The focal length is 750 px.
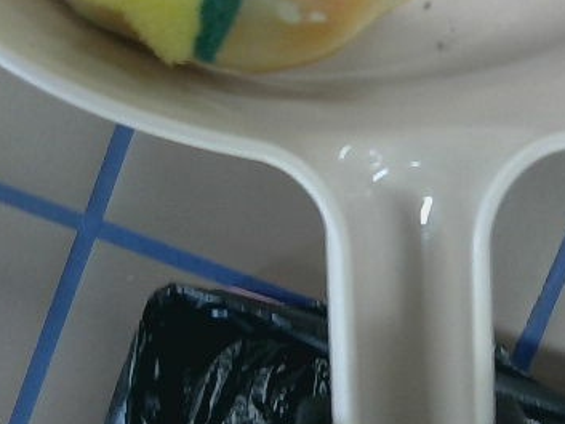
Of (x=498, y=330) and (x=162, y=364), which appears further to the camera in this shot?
(x=498, y=330)

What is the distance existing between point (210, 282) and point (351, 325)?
253mm

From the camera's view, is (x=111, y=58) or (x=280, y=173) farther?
(x=280, y=173)

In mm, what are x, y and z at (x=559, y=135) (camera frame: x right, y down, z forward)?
(51, -14, 135)

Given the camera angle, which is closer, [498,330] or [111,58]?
[111,58]

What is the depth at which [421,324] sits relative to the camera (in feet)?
0.449

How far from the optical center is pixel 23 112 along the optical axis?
398 millimetres

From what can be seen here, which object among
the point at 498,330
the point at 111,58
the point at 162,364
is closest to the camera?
the point at 111,58

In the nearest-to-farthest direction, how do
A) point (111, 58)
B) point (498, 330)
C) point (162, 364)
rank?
point (111, 58) < point (162, 364) < point (498, 330)

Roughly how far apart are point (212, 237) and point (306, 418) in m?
0.251

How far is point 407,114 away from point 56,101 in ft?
0.912

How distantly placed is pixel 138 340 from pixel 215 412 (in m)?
0.050

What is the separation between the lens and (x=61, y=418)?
1.293 ft

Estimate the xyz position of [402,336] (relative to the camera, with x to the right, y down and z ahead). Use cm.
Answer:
(2.2, 2.3, 13.8)

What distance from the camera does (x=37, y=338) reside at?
0.395 meters

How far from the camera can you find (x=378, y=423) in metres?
0.137

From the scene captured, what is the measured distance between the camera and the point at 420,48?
0.627 feet

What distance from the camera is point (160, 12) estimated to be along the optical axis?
173mm

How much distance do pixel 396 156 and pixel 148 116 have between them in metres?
0.046

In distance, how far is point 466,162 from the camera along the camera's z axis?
13.8 centimetres

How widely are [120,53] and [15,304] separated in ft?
0.828

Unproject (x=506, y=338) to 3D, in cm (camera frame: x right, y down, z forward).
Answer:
(11.6, 6.5, 37.6)

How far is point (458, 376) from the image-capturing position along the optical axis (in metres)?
0.133
